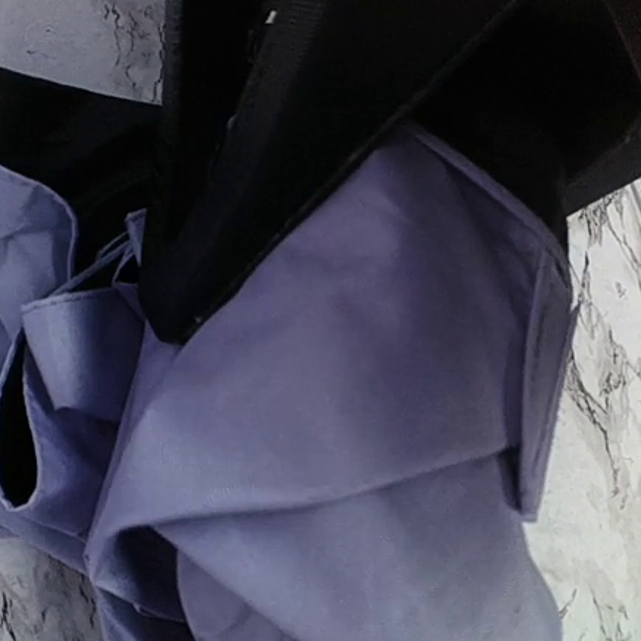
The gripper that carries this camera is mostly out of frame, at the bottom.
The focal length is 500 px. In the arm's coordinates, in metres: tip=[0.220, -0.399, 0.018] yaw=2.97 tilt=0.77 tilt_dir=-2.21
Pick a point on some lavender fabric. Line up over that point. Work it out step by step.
Lavender fabric: at (296, 493)
Where the gripper would land: (323, 602)
Gap right in the image ≈ -0.025 m
Gap up in the image ≈ 0.028 m
Image right, in the arm's axes = (cos(yaw), sin(yaw)) = (cos(2.97), sin(2.97)) = (-0.985, 0.171)
Image up, in the arm's axes = (-sin(yaw), cos(yaw)) = (-0.171, -0.985)
Move = gap right × image right + gap up × image up = -0.025 × (-0.985, 0.171) + 0.028 × (-0.171, -0.985) = (0.020, -0.032) m
Goal = tip + move = (0.220, -0.399) + (0.020, -0.032) = (0.240, -0.431) m
Length of the move = √(0.020² + (-0.032)²) = 0.038 m
Lined up already (within 0.02 m)? 0.038 ≥ 0.02, so no
